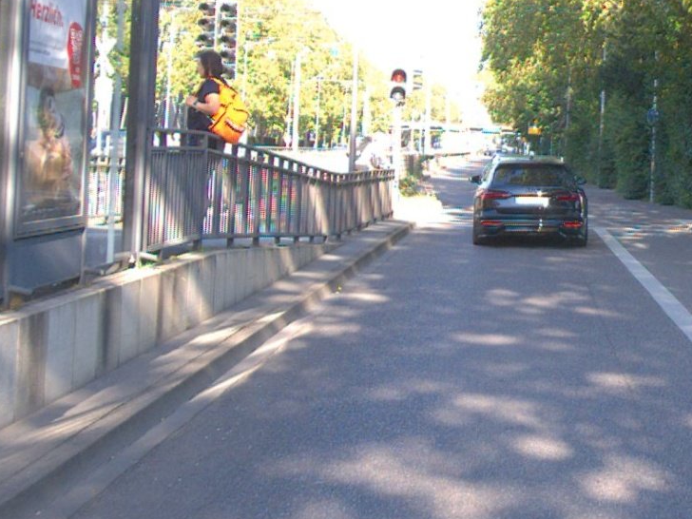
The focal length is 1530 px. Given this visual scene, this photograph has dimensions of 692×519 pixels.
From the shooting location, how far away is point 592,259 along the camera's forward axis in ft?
76.0

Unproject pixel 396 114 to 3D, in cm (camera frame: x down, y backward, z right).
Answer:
(-313, -3491, 116)

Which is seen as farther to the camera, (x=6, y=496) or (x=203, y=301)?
(x=203, y=301)

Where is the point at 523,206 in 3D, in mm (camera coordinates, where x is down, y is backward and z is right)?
(-771, -23695, 2733)

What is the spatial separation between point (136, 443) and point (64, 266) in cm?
130

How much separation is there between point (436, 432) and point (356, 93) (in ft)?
58.5

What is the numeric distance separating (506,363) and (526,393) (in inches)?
52.6

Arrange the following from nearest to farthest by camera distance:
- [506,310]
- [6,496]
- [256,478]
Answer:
[6,496] → [256,478] → [506,310]

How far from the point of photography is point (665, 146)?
50582 millimetres

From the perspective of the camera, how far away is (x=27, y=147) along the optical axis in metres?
8.48

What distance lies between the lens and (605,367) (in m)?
11.6

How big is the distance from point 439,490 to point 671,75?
3864cm

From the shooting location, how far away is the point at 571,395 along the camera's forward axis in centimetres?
1024

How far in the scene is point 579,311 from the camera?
15.6 meters

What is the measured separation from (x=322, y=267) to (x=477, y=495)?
12123 mm

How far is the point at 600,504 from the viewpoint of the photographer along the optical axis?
708 cm

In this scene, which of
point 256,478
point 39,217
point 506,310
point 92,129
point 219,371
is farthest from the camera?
point 506,310

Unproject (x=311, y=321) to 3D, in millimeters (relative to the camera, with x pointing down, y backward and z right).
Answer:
(559, -14873, -319)

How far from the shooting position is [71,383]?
9.03m

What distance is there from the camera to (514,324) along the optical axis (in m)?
14.4

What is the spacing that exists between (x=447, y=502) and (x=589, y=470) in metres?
0.93

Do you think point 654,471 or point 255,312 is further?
point 255,312

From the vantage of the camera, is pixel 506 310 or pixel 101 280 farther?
pixel 506 310
